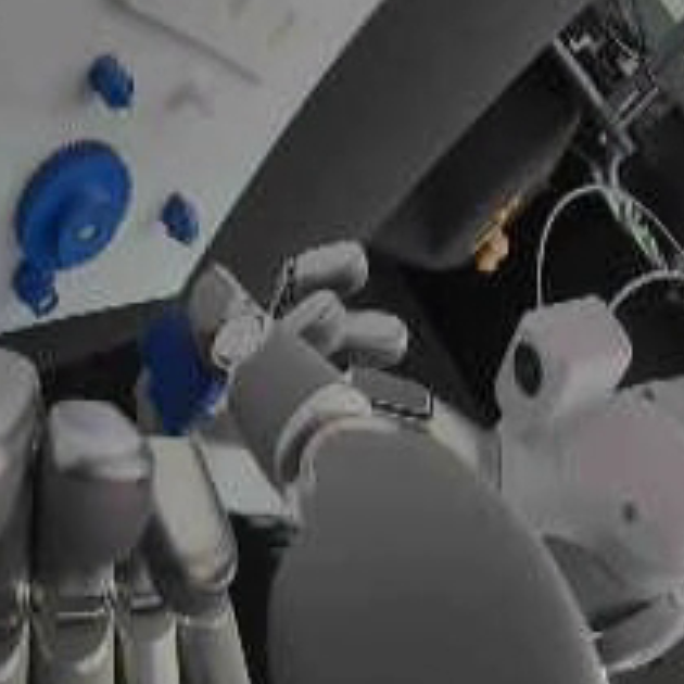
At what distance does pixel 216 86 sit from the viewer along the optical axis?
218 mm

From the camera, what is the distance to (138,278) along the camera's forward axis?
0.287 m

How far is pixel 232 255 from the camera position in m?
0.397

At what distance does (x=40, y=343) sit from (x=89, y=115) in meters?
0.144

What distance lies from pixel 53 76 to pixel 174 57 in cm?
5.8

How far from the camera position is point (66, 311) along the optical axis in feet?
0.792

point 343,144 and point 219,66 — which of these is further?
point 343,144

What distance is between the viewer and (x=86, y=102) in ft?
0.523

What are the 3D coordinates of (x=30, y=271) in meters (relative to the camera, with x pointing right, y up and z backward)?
(-0.150, 0.036, -0.183)

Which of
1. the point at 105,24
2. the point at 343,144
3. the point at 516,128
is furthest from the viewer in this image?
the point at 516,128

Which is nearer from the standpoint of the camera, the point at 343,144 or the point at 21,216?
the point at 21,216

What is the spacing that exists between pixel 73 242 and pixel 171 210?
79 millimetres

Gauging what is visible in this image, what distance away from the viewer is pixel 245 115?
256 mm

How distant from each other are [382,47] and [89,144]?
9.06 inches

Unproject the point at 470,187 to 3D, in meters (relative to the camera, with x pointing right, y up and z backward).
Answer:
(0.390, 0.381, -1.316)

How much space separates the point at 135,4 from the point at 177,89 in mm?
57

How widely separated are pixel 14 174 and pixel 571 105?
4.468 feet

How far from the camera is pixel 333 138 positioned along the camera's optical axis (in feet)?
1.238

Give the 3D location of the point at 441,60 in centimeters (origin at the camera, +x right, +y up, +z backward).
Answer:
(9.9, 21.7, -40.1)

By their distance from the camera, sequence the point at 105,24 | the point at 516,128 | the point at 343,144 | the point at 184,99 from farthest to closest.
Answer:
the point at 516,128, the point at 343,144, the point at 184,99, the point at 105,24

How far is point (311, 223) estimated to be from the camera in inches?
19.12

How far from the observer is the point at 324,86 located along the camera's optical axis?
0.998 ft
